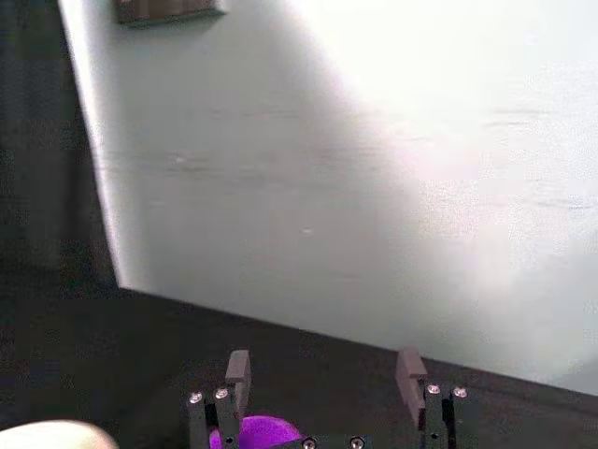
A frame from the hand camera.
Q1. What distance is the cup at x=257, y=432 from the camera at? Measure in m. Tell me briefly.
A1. In camera coordinates, the cup at x=257, y=432 has a depth of 0.243 m.

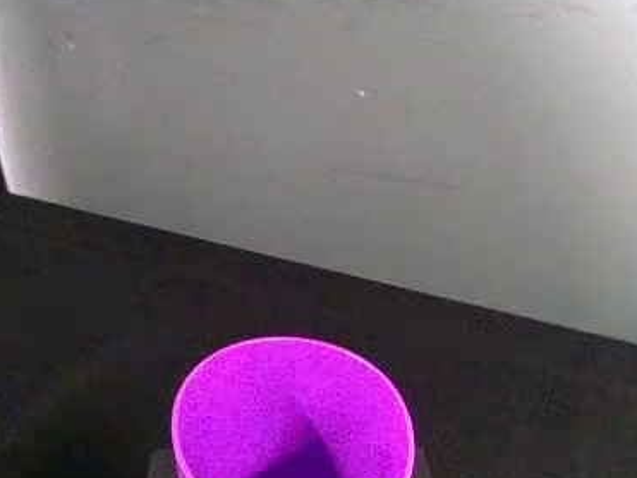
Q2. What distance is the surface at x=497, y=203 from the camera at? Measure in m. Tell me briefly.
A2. In camera coordinates, the surface at x=497, y=203 has a depth of 0.703 m.

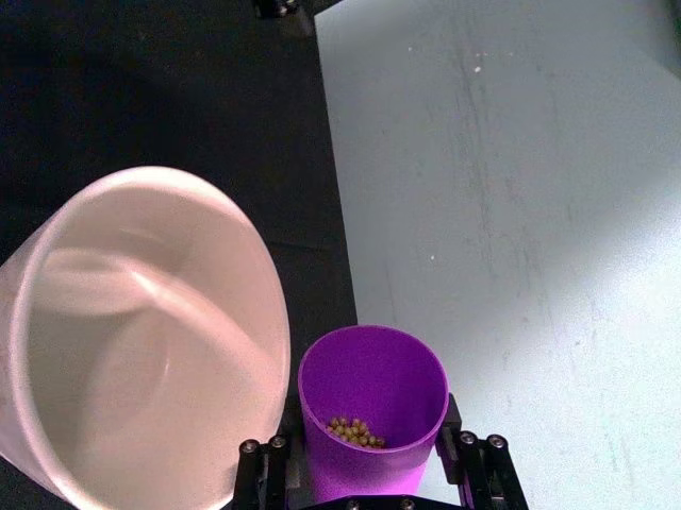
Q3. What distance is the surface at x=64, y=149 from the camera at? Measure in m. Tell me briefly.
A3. In camera coordinates, the surface at x=64, y=149 has a depth of 0.206 m.

